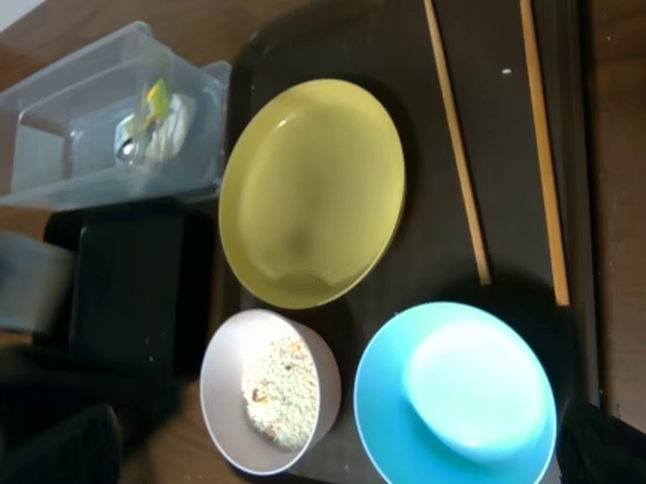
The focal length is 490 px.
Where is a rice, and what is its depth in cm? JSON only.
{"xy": [278, 375], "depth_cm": 38.8}
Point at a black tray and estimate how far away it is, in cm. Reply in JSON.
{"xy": [355, 39], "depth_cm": 39.4}
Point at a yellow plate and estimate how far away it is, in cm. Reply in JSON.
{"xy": [311, 191], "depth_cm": 40.3}
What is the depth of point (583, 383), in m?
0.275
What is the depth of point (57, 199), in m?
0.524
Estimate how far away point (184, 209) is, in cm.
46.5
